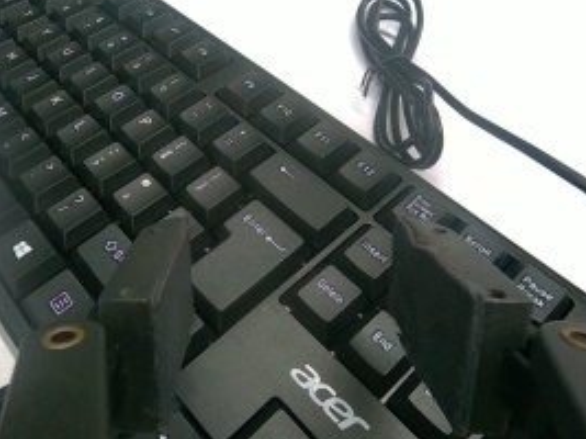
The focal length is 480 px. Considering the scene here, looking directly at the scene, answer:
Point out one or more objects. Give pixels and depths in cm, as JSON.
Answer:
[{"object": "printed logo", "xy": [328, 396], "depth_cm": 12.1}]

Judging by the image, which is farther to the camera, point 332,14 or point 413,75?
point 332,14

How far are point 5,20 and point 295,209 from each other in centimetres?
16.5

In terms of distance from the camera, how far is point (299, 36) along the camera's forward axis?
0.238m

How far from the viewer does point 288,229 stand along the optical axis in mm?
144

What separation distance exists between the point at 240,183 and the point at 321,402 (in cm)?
7.3

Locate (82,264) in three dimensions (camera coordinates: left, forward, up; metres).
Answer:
(0.062, 0.136, -0.013)

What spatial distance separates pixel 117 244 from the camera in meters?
0.138

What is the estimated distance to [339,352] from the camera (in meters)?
0.127

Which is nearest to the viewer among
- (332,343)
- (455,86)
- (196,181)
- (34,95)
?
(332,343)

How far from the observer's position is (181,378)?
0.120 meters

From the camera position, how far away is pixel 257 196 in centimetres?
15.5

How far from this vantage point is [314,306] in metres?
0.130

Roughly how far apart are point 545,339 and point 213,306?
8.3 cm

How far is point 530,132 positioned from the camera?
207 mm

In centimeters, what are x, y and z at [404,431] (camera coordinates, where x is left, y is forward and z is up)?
(-2.7, 11.7, -5.1)

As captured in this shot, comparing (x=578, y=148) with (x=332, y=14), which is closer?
(x=578, y=148)
